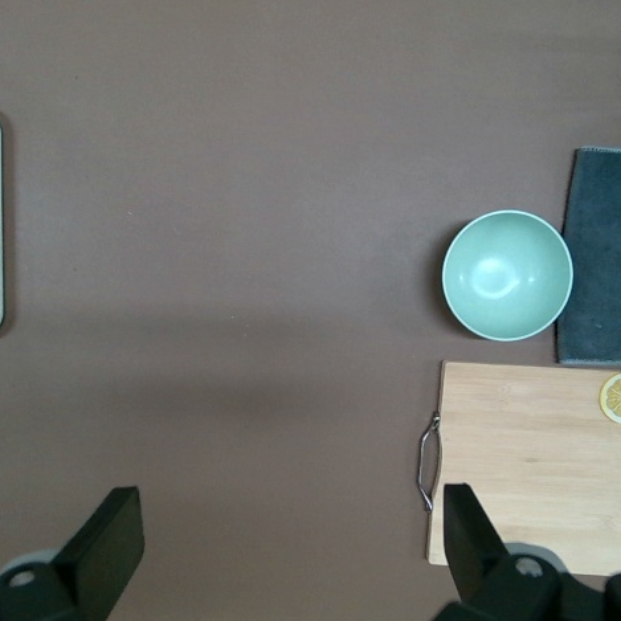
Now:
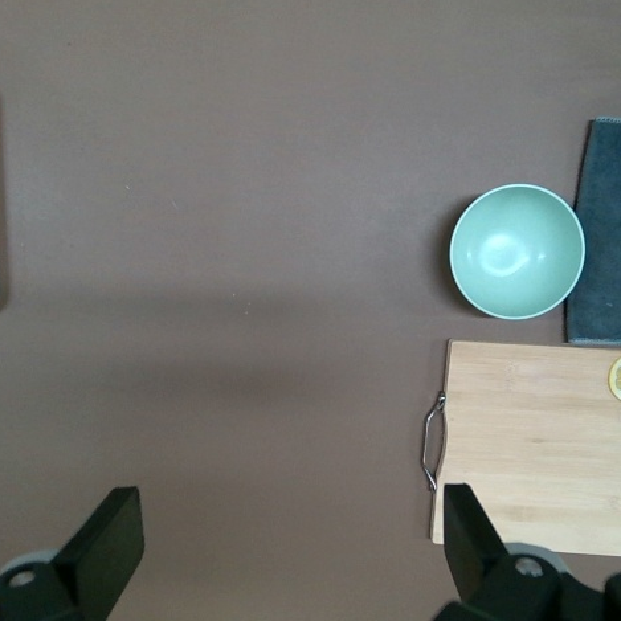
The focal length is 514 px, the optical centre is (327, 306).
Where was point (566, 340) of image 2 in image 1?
[557, 361]
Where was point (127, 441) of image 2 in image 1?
[128, 461]
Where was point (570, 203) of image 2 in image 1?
[557, 228]
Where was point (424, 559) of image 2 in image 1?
[420, 578]
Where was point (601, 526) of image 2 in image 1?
[596, 545]
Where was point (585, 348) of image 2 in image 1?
[576, 369]
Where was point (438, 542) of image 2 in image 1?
[435, 561]
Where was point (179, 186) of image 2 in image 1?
[181, 212]
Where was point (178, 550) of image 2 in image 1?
[176, 570]
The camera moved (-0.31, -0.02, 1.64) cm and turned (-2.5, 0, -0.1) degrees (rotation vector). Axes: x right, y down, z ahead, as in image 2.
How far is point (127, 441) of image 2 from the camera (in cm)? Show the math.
Match in image 1: (128, 461)
Lens distortion: small
Corrected for the turn = (128, 461) rotated by (2.5, 0, 0.1) degrees = (130, 436)
Parallax in y = 436 - 441 = -5 px, too small to triangulate
Depth by eye: about 58.5 cm
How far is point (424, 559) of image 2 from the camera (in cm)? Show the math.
Match in image 1: (420, 578)
Lens distortion: small
Corrected for the turn = (420, 578) rotated by (2.5, 0, 0.1) degrees = (418, 550)
Parallax in y = 550 - 559 = -9 px, too small to triangulate
Depth by eye: about 59.3 cm
